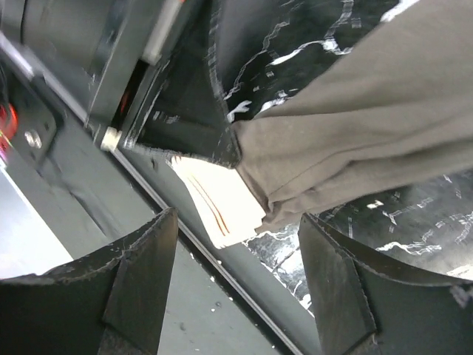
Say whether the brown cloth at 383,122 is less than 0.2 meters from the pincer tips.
Yes.
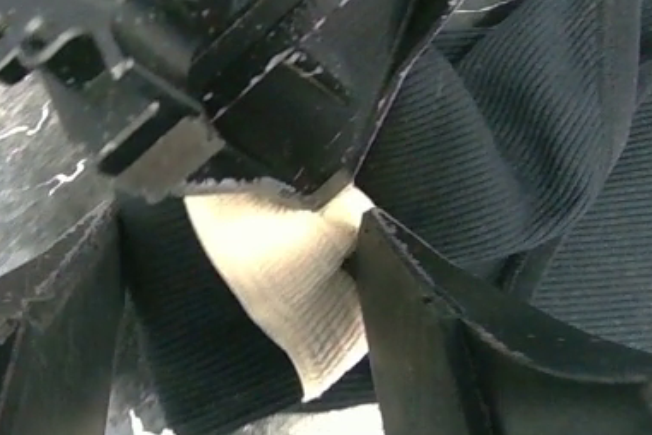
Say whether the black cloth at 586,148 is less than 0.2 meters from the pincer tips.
Yes.
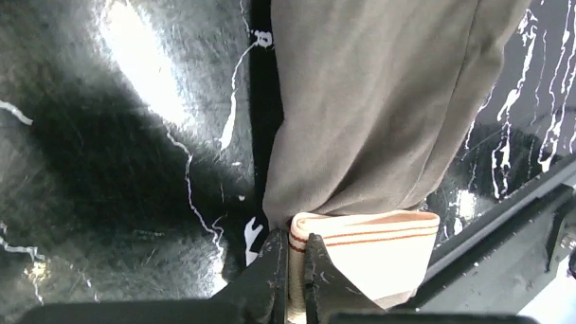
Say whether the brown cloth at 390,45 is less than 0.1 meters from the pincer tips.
Yes.
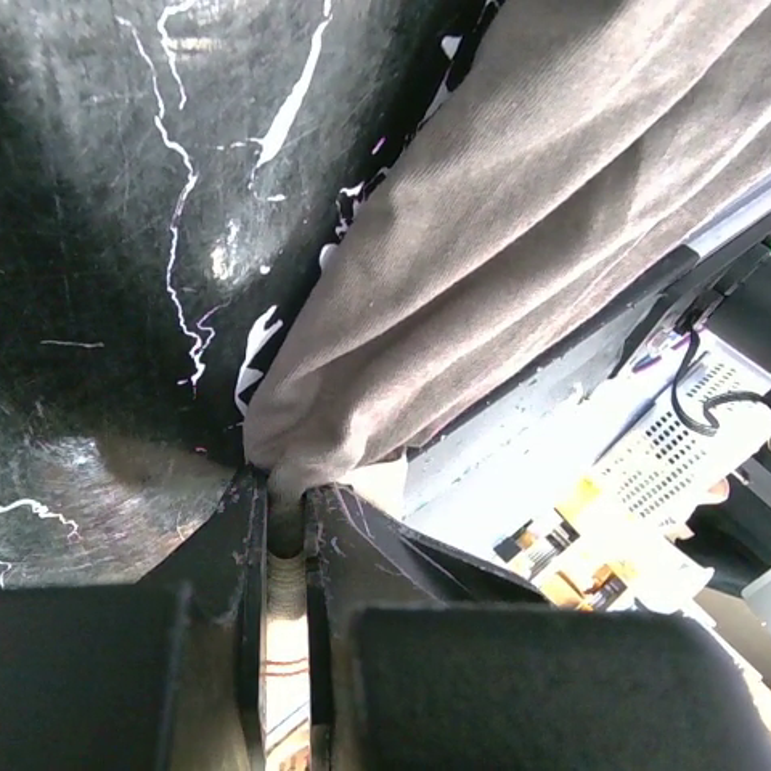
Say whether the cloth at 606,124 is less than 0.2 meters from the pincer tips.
Yes.
